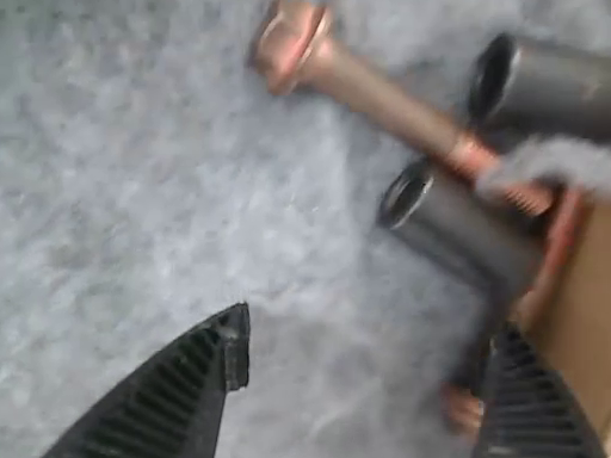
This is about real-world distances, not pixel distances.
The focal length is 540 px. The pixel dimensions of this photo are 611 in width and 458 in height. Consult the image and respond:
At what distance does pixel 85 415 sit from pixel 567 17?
12.9 cm

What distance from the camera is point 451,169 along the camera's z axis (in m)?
0.12

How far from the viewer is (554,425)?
0.09 m

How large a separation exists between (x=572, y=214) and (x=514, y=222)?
0.045 feet

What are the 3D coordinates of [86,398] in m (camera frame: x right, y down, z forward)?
(-0.056, 0.044, 0.137)

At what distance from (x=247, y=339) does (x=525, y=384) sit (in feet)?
0.18

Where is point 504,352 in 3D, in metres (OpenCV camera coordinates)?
(0.042, 0.026, 0.114)

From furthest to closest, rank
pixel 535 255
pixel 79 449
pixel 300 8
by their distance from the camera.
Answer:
pixel 535 255
pixel 300 8
pixel 79 449

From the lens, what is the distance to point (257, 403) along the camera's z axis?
0.14m

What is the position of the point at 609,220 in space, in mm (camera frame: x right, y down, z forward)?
(67, -2, 121)

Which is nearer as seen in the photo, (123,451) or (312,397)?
(123,451)

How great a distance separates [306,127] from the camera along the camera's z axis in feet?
0.41

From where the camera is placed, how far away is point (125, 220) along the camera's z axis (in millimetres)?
124

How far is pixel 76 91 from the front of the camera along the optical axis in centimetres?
11.4

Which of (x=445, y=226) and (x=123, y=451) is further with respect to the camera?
(x=445, y=226)

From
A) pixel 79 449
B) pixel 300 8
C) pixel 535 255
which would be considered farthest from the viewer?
pixel 535 255

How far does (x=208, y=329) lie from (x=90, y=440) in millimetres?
33

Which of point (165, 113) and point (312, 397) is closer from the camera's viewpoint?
point (165, 113)

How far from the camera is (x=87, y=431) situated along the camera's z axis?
0.09m

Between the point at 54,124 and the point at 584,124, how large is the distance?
0.371 feet

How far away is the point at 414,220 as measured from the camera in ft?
0.39

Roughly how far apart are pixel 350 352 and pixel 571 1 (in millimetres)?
98

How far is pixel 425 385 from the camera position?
0.483 feet
